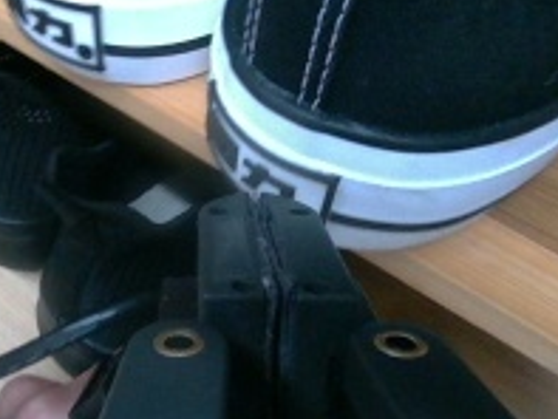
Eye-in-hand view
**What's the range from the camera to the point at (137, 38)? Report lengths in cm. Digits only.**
13.4

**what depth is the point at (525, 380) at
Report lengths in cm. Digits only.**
32.2

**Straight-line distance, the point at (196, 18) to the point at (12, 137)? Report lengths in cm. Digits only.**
15.3

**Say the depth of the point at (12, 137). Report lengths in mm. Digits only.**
255

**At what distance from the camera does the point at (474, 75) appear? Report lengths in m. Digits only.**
0.113

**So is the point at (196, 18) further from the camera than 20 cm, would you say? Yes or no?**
no

